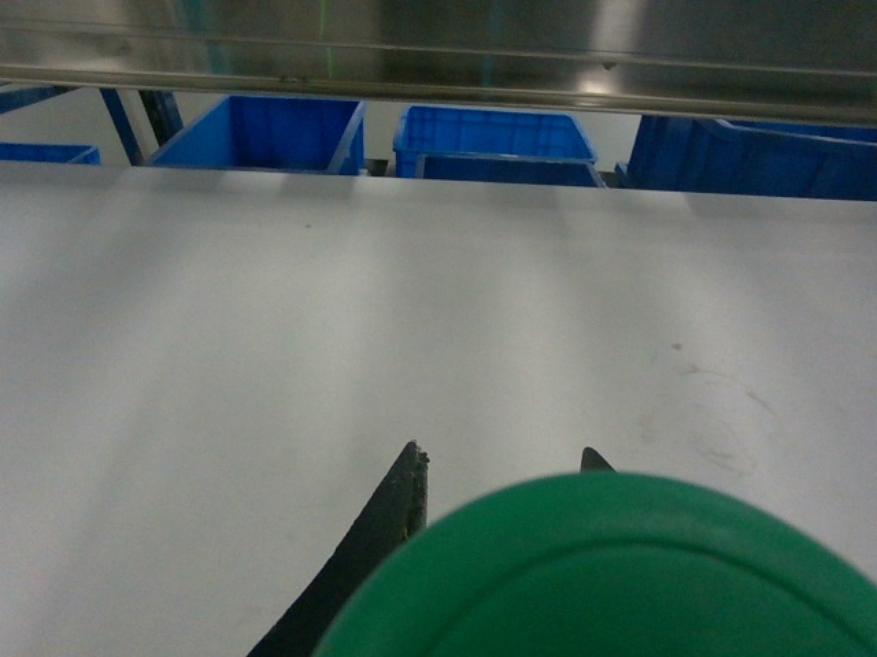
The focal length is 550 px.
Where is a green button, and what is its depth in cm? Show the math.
Pixel: (603, 576)
Opposite edges: (383, 561), (846, 561)
Size in the image = 846 - 383 = 463 px
Actual size ≈ 4.9 cm
Distance from the camera = focal length · actual size / size in the image = 550 · 4.9 / 463 = 5.8 cm
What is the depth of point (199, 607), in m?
0.22
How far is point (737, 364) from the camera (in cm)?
32.3
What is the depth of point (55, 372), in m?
0.30
